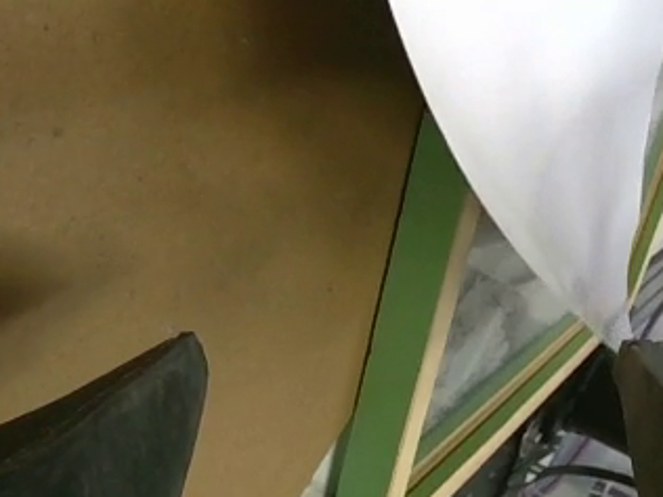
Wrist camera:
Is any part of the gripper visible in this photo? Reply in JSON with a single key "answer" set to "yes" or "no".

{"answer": "yes"}

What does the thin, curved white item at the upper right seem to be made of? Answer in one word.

Paper

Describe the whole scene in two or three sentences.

A plain brown surface fills the left side of the view, next to green strips with pale edges that run at an angle. A thin white sheet hangs down at the upper right, with its lower end by a dark gripper finger at the right edge. Another dark finger is at the lower left, and there are dark cables and clutter at the lower right.

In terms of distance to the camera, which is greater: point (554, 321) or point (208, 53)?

point (554, 321)

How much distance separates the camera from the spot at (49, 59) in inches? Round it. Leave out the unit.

6

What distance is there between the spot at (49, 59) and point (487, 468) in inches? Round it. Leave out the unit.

15

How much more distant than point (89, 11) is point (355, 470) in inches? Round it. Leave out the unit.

6

